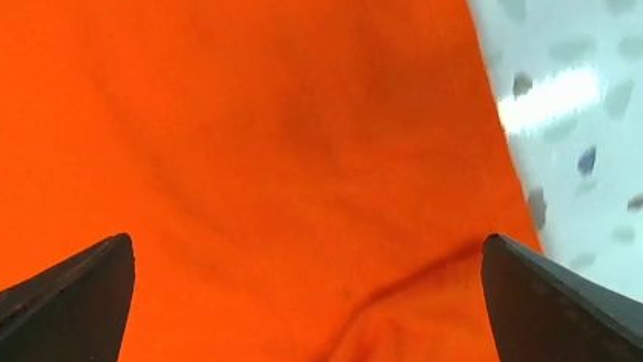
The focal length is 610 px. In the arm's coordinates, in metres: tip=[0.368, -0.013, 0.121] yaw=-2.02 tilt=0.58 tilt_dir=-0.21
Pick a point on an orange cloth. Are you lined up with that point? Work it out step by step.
Orange cloth: at (184, 31)
Going straight down, the gripper lands at: (347, 140)
Error right in the image ≈ -0.068 m
Error up in the image ≈ 0.044 m
Image right, in the arm's axes = (cos(yaw), sin(yaw)) = (cos(-2.02), sin(-2.02)) = (-0.434, -0.901)
Image up, in the arm's axes = (-sin(yaw), cos(yaw)) = (0.901, -0.434)
Move = error right × image right + error up × image up = -0.068 × (-0.434, -0.901) + 0.044 × (0.901, -0.434) = (0.069, 0.042) m
Target = tip + move = (0.368, -0.013) + (0.069, 0.042) = (0.437, 0.029) m
Length of the move = √(0.069² + 0.042²) = 0.081 m
Lined up (within 0.02 m)? 0.081 ≥ 0.02, so no
